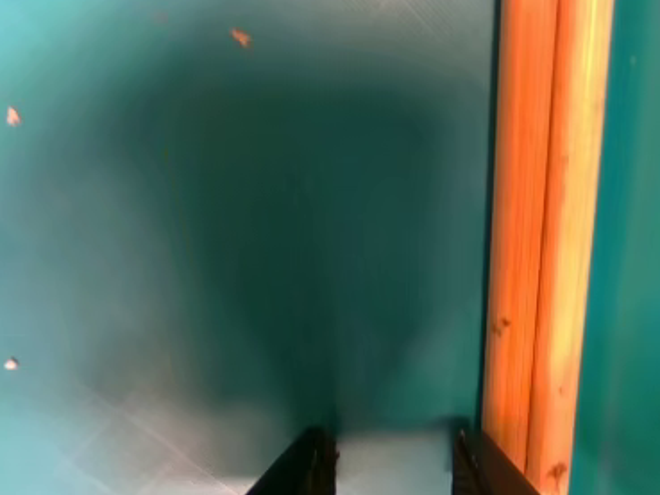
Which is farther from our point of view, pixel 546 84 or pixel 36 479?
pixel 36 479

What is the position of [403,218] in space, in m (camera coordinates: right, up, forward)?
(0.011, 0.004, 0.088)

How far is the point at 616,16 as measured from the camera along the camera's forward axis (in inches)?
2.88

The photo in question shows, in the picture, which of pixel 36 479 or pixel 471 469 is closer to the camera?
pixel 471 469

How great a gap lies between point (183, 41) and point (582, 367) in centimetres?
7.5

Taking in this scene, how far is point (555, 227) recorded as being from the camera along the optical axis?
0.258ft

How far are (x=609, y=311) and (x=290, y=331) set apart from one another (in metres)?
0.049

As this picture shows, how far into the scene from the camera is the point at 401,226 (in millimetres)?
88

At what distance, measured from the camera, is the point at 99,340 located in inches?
3.65

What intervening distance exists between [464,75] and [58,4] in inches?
2.20

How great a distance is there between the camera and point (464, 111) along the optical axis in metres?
0.084

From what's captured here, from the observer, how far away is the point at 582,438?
8.9 centimetres

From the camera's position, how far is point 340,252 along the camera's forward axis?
0.089 metres

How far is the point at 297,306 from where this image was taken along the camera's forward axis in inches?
3.60

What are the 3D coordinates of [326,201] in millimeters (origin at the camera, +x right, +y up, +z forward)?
(0, 7, 87)

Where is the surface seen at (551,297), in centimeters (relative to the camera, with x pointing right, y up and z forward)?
(3.2, -0.7, 8.1)

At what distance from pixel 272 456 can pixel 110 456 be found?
0.085ft

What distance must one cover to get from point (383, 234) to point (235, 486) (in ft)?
0.163

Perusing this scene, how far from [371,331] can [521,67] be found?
0.045 metres

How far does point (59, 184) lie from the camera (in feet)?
0.284
